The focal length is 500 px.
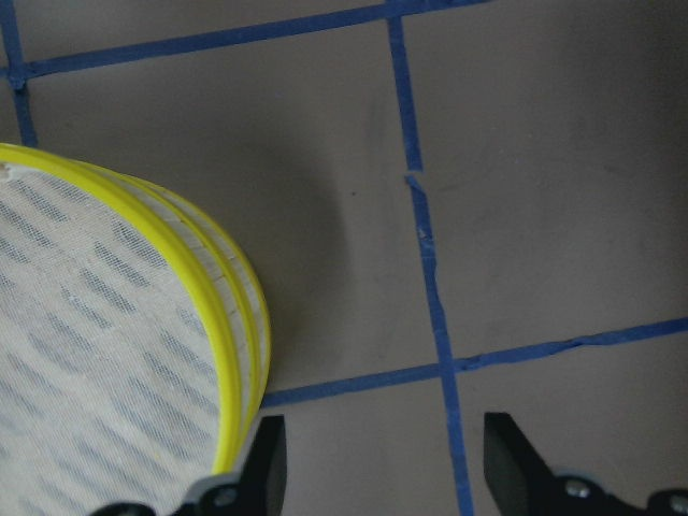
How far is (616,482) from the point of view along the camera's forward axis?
0.35m

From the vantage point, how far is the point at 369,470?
0.34m

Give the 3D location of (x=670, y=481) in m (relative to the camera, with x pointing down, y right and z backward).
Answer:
(0.157, 0.227, -0.348)

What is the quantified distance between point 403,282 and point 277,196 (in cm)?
10.0

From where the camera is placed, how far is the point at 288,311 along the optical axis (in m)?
0.33

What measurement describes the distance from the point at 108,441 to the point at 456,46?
0.30m

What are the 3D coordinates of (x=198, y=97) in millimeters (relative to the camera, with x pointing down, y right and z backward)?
(-103, -94, -319)

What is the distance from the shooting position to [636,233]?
1.096ft

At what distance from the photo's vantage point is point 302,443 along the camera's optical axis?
0.34 metres

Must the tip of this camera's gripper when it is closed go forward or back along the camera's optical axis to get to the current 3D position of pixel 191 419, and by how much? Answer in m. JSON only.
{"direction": "forward", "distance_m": 0.085}

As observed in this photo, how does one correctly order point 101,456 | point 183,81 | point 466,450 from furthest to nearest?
point 466,450 > point 183,81 > point 101,456

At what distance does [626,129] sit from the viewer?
0.33 meters

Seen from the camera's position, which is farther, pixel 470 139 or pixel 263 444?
pixel 470 139

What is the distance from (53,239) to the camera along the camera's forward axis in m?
0.23

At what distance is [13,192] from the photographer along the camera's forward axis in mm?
226

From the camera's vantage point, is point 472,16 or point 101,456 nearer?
point 101,456

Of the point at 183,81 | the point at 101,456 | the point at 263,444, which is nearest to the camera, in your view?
the point at 263,444

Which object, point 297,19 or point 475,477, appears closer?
point 297,19

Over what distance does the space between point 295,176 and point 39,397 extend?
0.19m

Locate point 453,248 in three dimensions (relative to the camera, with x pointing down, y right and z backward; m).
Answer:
(-0.006, 0.071, -0.331)

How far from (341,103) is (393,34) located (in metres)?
0.06

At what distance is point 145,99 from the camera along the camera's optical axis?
12.51 inches

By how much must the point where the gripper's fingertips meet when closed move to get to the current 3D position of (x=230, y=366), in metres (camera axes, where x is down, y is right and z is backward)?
(-0.012, -0.061, -0.051)

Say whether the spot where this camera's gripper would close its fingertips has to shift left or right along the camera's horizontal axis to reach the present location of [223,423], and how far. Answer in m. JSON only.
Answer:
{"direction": "left", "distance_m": 0.064}

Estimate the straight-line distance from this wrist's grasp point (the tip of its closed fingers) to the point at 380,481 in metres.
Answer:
0.20

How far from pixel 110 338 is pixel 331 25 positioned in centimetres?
22.8

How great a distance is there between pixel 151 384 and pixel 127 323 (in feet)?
0.10
